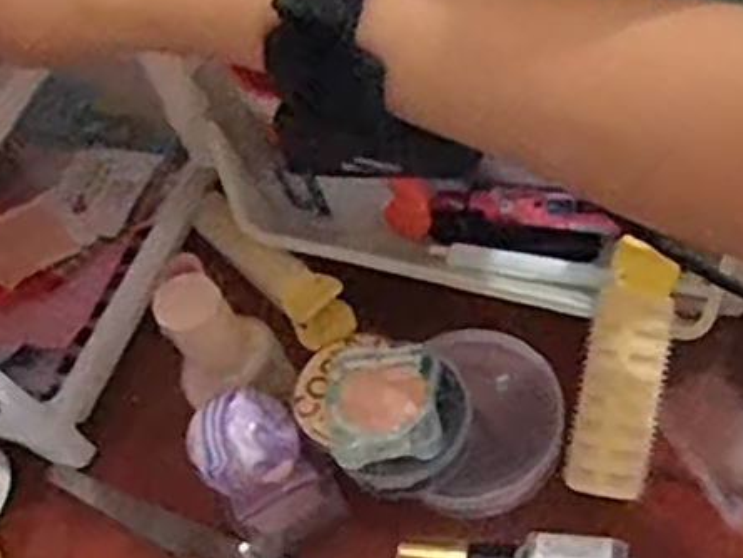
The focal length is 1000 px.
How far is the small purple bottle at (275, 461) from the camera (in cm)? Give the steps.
Edge pixels: (210, 398), (308, 541)
Actual size ≈ 7.1 cm
Size in pixels = √((308 - 210)² + (541 - 398)²) = 173 px
Depth = focal length · actual size / size in pixels = 1000 · 7.1 / 173 = 41.0 cm
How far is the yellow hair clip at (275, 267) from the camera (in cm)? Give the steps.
Edge pixels: (210, 194), (346, 341)
Actual size ≈ 9.8 cm
Size in pixels = √((346 - 210)² + (341 - 194)²) = 200 px
Depth = focal length · actual size / size in pixels = 1000 · 9.8 / 200 = 49.0 cm
